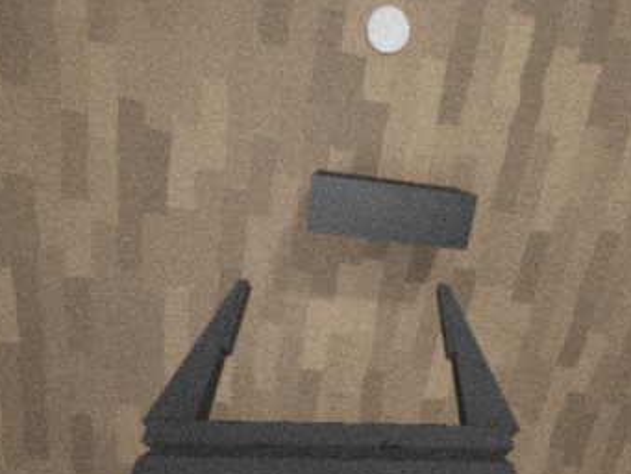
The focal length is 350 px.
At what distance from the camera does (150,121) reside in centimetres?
21.2

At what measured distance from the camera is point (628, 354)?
8.42 inches

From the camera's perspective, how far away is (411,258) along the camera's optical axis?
21.5cm

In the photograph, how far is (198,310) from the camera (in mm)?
238

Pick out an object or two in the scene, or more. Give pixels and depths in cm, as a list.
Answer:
- coin (387, 30): 18.4 cm
- block (389, 210): 17.0 cm

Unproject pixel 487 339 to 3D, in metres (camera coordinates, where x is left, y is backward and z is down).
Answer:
(-0.119, -0.222, 0.070)

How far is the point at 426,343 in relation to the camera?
0.228 meters

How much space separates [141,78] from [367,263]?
0.162m

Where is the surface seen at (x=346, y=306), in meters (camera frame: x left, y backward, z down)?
(-0.023, -0.227, 0.045)

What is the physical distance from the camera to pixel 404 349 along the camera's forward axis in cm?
23.0

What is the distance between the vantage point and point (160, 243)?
0.754 feet

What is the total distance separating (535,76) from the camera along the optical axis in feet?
0.593
